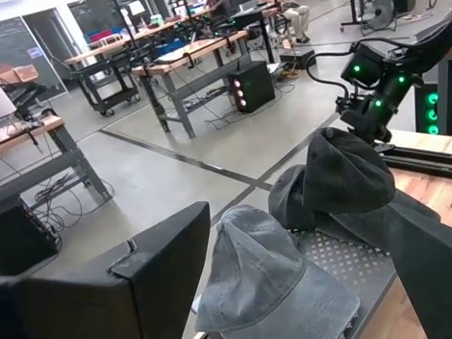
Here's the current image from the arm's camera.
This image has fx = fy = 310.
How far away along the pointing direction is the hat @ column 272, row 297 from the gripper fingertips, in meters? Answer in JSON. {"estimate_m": 0.201}
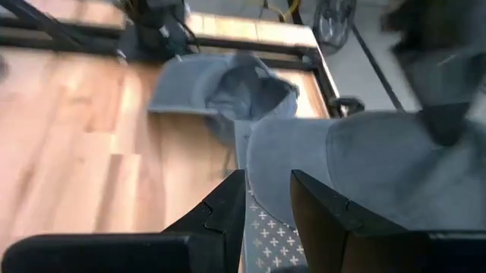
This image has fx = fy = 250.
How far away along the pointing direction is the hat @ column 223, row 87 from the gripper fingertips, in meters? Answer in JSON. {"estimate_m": 0.396}
